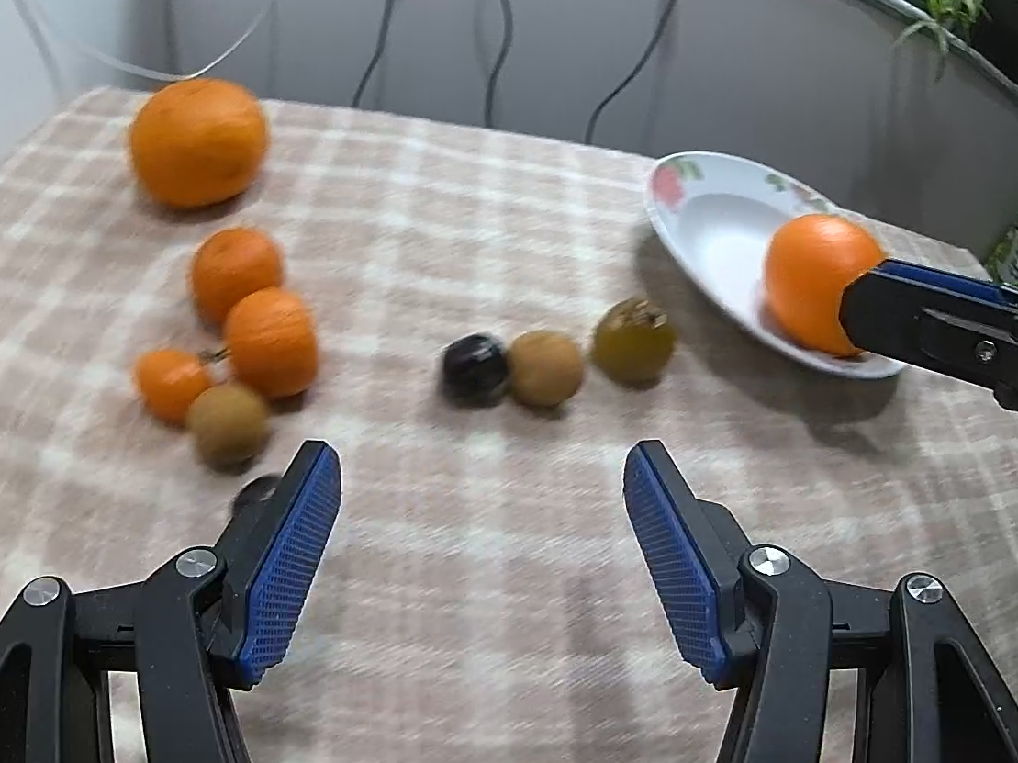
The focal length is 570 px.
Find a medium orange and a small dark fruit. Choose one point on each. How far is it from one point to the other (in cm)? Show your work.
Medium orange: at (266, 330), depth: about 17.5 cm
Small dark fruit: at (475, 367), depth: about 19.5 cm
Offset in the image plane: about 6.9 cm
Depth offset = 19.5 - 17.5 = 2.0 cm
Straight-line distance = sqrt(offset in the image plane^2 + depth offset^2) = sqrt(6.9^2 + 2.0^2) = 7.2 cm
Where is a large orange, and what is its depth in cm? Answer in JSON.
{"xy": [200, 140], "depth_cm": 22.5}
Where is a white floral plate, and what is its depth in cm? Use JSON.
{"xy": [715, 209], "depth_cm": 31.8}
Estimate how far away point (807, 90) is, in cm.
51.2
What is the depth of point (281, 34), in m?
0.475
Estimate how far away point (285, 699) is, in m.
0.116
